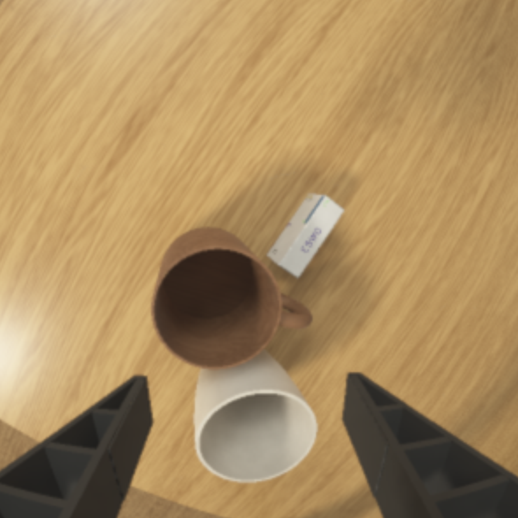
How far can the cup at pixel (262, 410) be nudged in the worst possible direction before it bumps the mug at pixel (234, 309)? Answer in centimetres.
1.0
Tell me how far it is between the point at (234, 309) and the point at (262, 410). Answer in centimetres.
8.8
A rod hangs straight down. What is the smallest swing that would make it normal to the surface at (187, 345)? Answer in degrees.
90
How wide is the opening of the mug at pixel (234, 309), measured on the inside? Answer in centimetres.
7.2
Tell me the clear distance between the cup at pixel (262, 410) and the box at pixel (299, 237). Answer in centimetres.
6.2
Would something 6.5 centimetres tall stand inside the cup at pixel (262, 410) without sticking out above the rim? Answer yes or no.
yes
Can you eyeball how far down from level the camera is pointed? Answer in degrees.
73
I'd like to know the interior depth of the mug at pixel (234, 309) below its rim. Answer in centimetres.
8.2
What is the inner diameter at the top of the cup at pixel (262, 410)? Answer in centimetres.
7.5
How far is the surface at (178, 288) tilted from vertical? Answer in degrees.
89
